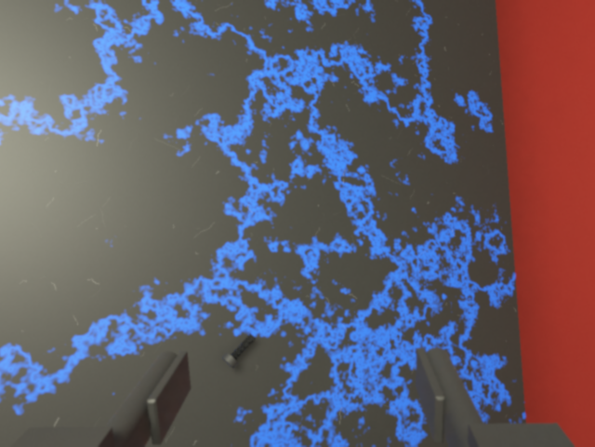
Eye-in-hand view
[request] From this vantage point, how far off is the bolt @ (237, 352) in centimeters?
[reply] 26
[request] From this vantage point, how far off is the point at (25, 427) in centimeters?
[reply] 23
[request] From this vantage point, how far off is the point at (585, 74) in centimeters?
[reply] 63
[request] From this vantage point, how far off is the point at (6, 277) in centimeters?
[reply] 24
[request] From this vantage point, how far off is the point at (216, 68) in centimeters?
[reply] 30
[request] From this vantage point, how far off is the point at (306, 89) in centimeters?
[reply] 32
